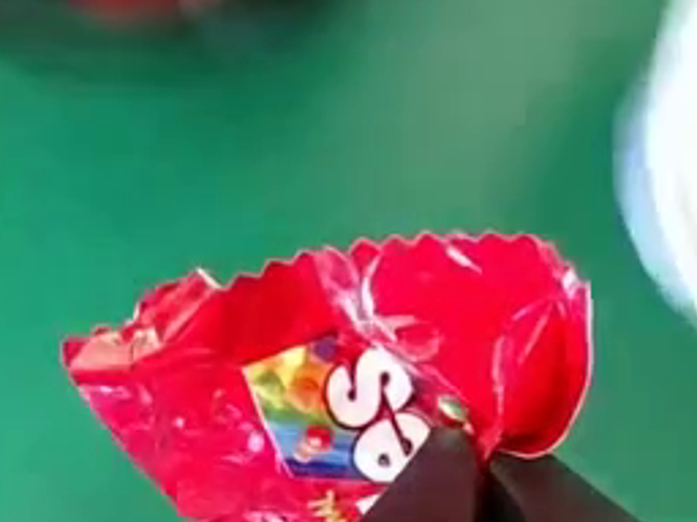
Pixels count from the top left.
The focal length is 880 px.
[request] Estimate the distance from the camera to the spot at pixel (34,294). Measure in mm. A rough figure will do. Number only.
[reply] 278
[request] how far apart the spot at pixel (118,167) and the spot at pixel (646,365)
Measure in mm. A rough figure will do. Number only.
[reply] 179
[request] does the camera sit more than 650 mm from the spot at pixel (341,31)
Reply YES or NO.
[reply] NO.
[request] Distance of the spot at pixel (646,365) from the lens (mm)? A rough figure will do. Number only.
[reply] 280
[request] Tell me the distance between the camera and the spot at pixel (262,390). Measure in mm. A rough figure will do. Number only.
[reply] 107
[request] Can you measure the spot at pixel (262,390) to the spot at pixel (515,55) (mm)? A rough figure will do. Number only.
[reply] 198
